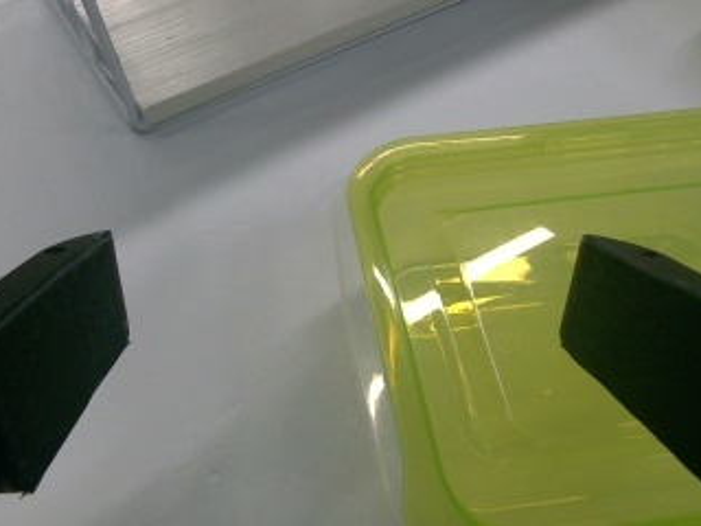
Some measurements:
distance from the surface at (535, 290) to the lime-green lid at (557, 198)? A rough figure will do.
2 in
Guess how far the surface at (263, 183) is from the lens. A rough figure will do.
8 in
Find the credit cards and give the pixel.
not in this picture
